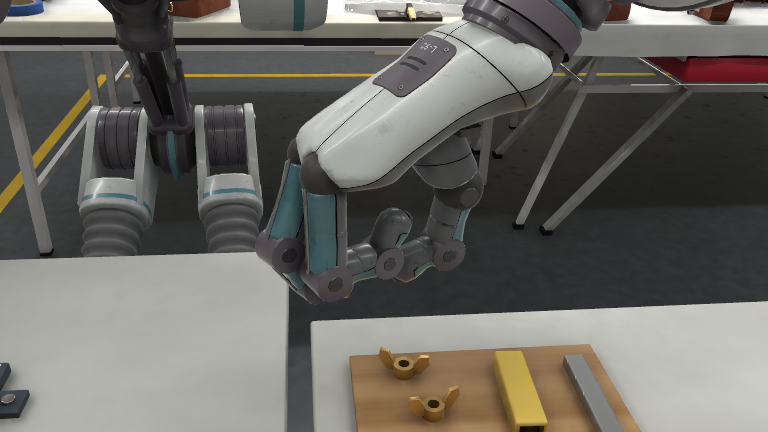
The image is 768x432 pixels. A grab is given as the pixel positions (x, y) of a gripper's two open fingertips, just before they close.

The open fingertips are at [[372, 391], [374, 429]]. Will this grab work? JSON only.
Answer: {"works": false, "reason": "misses"}

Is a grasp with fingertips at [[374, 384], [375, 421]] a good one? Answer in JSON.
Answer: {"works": false, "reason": "misses"}

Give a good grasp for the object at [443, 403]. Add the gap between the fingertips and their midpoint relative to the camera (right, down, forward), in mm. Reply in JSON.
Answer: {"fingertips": [[431, 392], [435, 429]], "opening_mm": 37, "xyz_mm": [35, 139, 496]}

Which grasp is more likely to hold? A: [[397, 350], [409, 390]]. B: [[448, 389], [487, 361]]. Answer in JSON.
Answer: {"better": "A", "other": "misses"}

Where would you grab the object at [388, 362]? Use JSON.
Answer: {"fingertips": [[401, 354], [405, 385]]}

